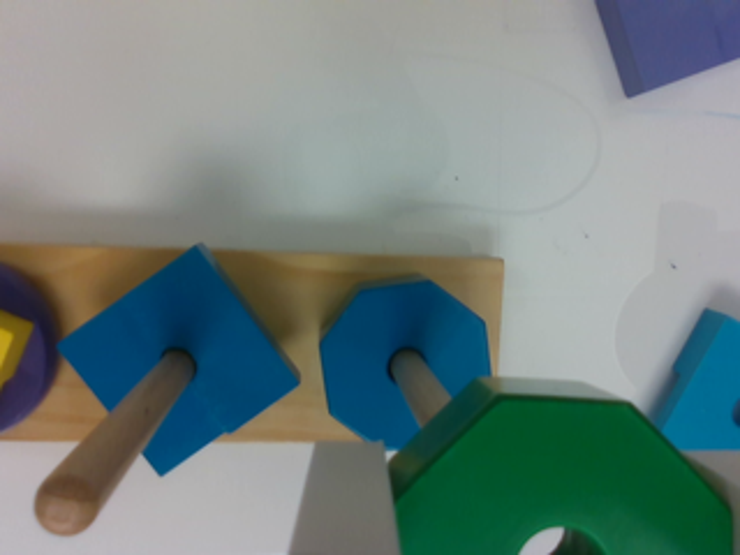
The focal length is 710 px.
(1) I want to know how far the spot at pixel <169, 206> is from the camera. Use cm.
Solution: About 32.9 cm.
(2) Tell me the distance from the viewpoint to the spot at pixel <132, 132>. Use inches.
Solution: About 12.8 in.
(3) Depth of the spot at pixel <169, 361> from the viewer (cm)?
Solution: About 26.4 cm.
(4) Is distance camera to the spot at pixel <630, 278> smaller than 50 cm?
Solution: Yes.
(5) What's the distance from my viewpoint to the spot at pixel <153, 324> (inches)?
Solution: About 10.9 in.
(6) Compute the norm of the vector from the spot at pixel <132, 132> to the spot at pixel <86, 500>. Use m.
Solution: About 0.210 m.
